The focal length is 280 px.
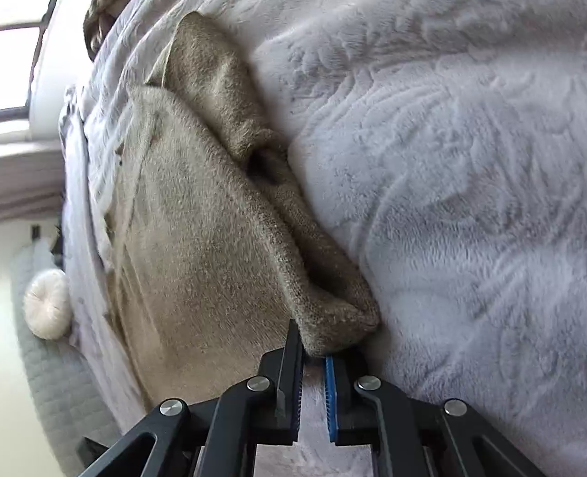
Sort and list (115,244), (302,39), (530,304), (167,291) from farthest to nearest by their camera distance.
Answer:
(115,244) > (167,291) > (302,39) > (530,304)

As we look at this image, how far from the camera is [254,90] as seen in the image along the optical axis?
0.420 feet

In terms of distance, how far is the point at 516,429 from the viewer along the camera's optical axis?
52 mm

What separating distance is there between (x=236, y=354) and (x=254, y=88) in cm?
13.8

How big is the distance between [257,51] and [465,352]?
0.17 meters

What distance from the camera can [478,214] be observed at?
68mm

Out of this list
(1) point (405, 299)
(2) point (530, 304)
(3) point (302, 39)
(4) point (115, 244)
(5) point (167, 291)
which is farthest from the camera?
(4) point (115, 244)

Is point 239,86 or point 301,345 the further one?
point 239,86

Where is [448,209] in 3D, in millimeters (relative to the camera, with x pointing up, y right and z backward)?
(9, 46, -75)

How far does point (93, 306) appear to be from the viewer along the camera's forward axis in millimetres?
537

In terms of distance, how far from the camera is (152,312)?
209 mm

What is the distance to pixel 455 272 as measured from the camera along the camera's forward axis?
74 millimetres

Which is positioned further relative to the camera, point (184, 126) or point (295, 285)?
point (184, 126)

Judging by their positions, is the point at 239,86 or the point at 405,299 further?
the point at 239,86

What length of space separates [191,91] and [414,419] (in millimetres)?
179

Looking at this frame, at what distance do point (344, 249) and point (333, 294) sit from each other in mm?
18

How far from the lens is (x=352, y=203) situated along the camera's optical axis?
99 mm

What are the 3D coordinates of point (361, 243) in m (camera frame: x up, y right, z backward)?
(-0.002, 0.024, -0.098)

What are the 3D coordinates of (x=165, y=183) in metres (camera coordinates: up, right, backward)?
(0.035, -0.081, -0.163)

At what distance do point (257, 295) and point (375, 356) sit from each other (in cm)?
5.5

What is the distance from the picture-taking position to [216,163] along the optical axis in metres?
0.12

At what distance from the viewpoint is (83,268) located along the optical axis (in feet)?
1.94

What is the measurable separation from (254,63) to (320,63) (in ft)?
0.16
